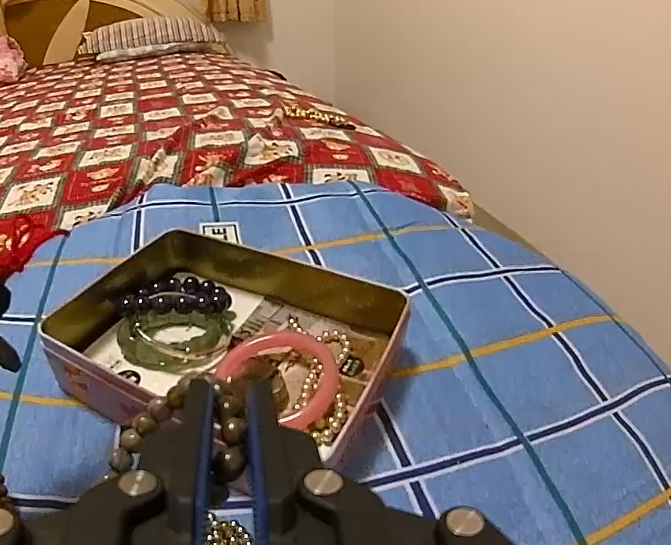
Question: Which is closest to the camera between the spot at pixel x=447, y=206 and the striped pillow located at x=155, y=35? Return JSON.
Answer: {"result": "spot at pixel x=447, y=206"}

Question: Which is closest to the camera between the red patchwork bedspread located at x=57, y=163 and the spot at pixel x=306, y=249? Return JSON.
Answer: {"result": "spot at pixel x=306, y=249"}

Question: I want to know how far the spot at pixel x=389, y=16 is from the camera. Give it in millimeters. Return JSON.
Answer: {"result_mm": 1845}

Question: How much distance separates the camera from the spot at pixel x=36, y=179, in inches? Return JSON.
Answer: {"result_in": 20.6}

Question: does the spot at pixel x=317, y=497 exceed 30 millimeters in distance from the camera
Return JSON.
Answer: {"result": true}

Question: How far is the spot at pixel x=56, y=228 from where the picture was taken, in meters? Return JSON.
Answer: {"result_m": 0.446}

